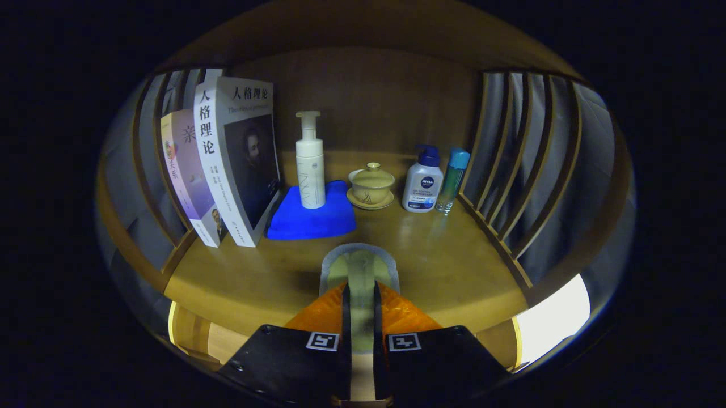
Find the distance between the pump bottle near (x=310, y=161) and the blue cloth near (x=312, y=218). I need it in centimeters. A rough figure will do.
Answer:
10 cm
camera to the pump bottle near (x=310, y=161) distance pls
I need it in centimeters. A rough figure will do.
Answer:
26 cm
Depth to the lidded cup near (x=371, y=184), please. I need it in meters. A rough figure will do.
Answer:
0.29 m
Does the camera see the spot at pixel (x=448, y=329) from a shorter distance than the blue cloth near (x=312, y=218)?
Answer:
yes
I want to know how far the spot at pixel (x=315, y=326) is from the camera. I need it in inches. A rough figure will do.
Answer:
3 in
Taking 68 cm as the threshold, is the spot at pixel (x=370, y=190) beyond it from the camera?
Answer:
no
